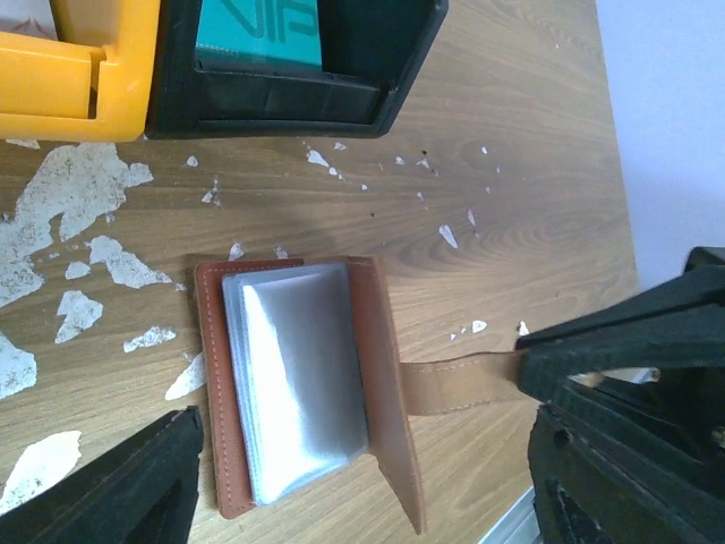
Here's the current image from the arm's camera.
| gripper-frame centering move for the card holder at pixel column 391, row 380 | right 1 cm, down 4 cm |
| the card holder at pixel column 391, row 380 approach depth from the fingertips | 7 cm |
